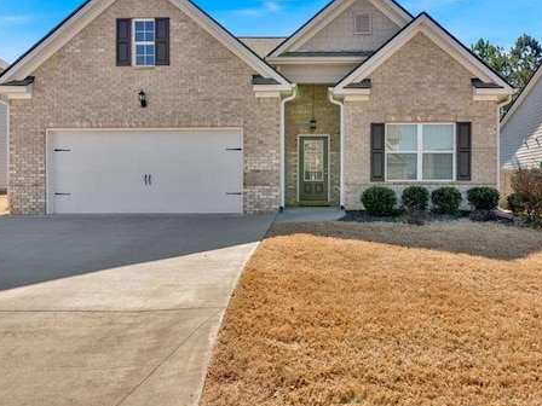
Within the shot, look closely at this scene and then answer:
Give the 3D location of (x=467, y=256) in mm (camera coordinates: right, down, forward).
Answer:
(3216, 881, 6040)

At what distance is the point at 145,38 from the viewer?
38.8 ft

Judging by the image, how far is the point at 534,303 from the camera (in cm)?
409

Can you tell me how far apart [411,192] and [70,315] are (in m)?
8.77

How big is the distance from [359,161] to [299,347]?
8643 millimetres

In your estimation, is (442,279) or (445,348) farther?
(442,279)

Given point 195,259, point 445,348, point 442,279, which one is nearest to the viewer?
point 445,348

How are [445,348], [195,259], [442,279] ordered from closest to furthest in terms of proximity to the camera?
[445,348] < [442,279] < [195,259]

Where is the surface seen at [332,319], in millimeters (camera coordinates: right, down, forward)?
(631, 1186, 3920)

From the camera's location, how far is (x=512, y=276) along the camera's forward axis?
5.00 meters

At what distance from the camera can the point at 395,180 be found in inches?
443

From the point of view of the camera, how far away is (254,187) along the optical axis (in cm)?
1157

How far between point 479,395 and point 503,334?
1.03m

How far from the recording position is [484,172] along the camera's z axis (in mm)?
10890

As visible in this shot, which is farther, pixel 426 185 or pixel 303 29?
pixel 303 29

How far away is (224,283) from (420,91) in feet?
29.1

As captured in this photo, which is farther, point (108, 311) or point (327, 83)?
point (327, 83)

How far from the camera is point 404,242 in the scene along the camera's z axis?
7.13 m

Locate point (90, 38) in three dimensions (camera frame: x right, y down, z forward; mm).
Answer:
(-5183, -4801, 11918)

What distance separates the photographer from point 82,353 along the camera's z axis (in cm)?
381

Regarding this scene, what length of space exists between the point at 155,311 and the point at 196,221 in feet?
19.4

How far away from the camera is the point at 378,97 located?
11.2 m

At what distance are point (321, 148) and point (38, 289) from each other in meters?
9.89
